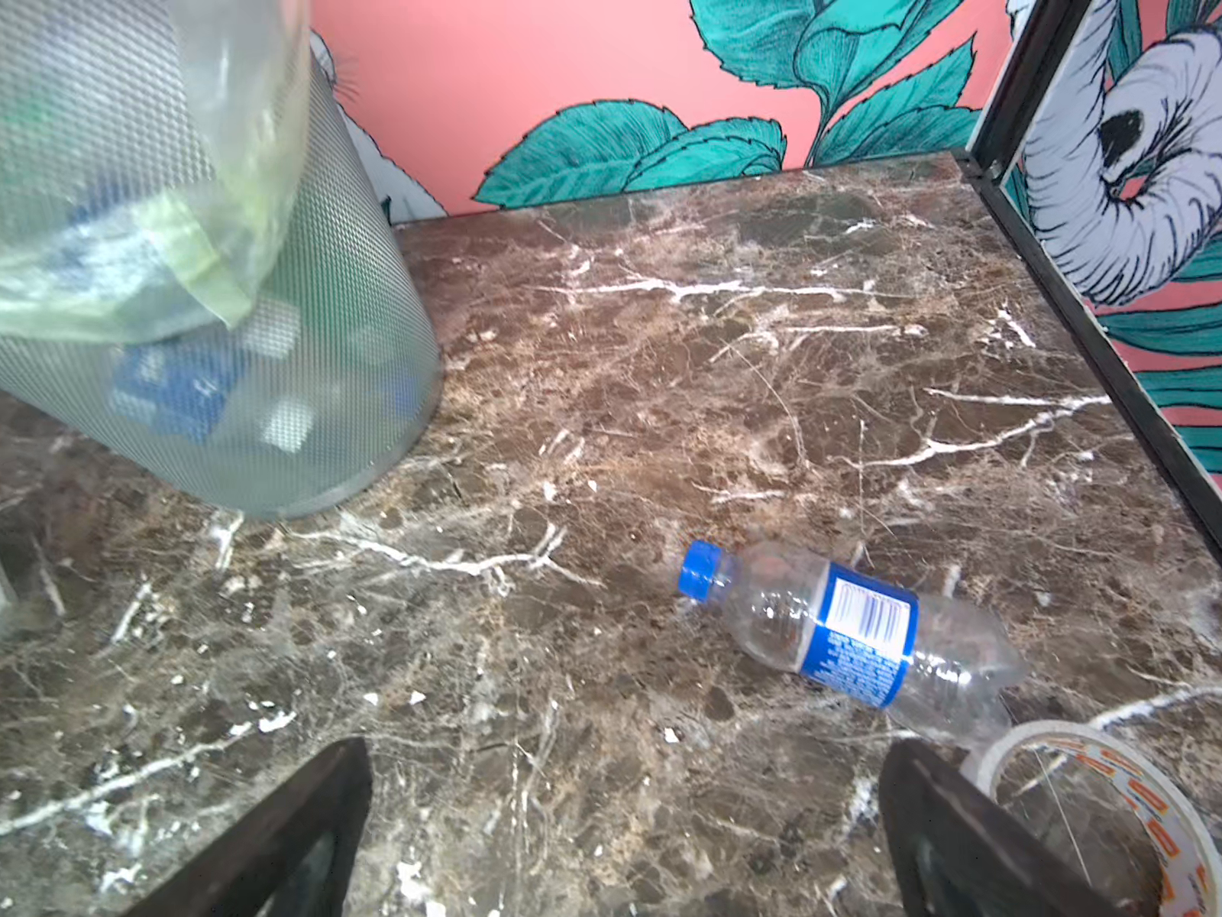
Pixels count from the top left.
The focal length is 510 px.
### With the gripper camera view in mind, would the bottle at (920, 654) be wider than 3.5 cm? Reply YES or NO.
YES

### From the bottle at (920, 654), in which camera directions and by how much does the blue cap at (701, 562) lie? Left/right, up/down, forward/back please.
9.1 cm left, 3.1 cm up and 4.7 cm forward

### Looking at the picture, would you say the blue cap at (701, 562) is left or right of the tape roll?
left

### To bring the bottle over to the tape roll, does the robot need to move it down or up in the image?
down

